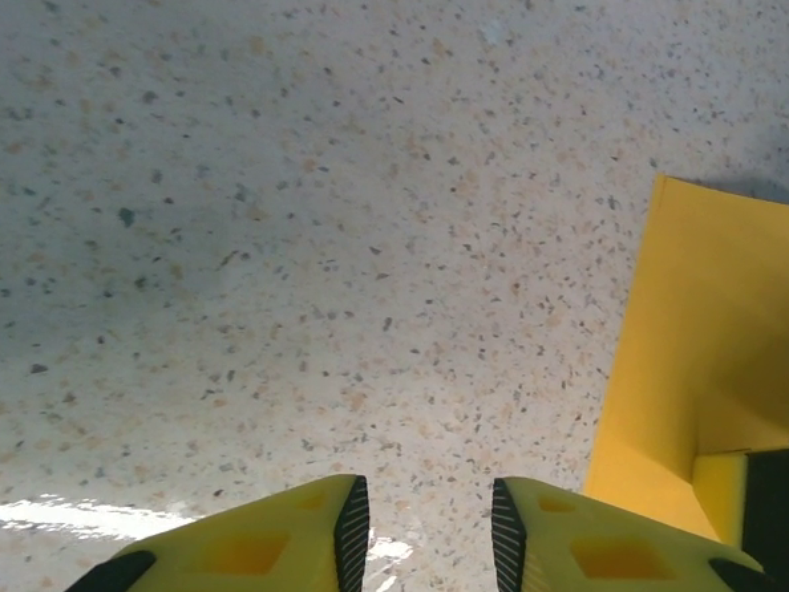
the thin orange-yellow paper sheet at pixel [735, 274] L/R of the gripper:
right
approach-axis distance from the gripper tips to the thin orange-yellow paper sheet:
0.141 m
